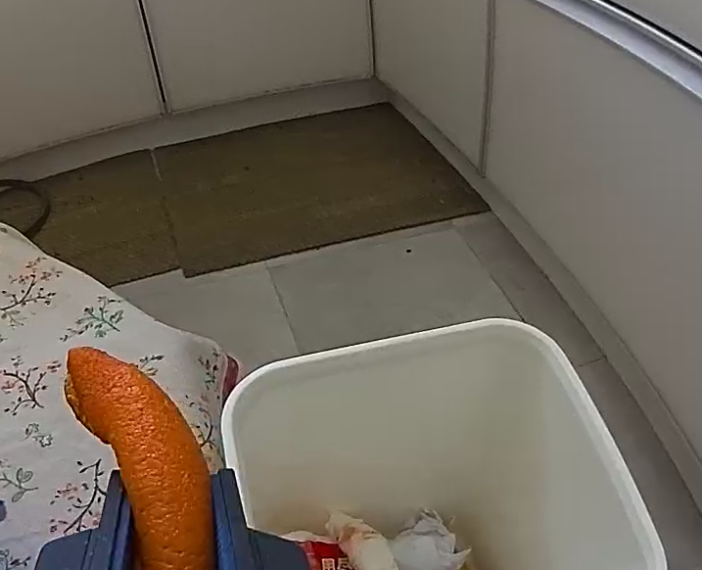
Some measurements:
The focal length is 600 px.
Is the spot at 612,295 set back farther from the camera than the spot at 236,62? True or false?

False.

Compare the depth of the spot at 140,108 and the spot at 415,423; which is closer to the camera? Use a full sentence.

Comparing the spot at 140,108 and the spot at 415,423, the smaller distance from the camera belongs to the spot at 415,423.

What's the distance to the spot at 295,493 from the camera position? Use m. Use a full sentence.

The spot at 295,493 is at a depth of 0.448 m.

